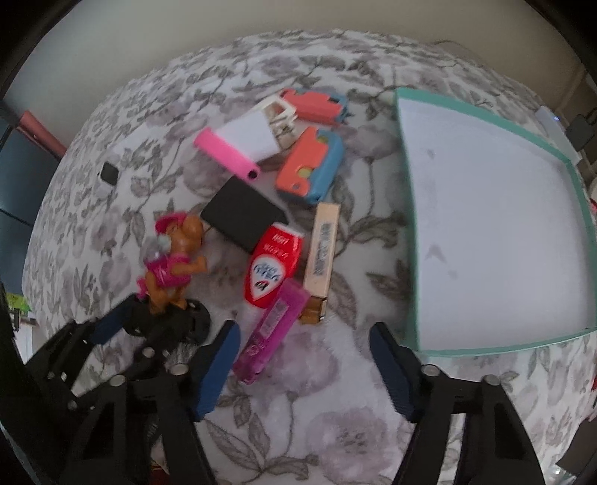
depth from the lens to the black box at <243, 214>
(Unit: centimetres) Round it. It's 15 cm away.
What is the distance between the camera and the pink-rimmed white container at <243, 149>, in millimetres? I'd estimate 153 mm.
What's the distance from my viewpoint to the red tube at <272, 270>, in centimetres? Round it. Maybe 14 cm.
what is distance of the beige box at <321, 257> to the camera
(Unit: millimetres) It's 143 mm away.
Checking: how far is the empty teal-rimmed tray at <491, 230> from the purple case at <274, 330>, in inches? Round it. Around 7 in.
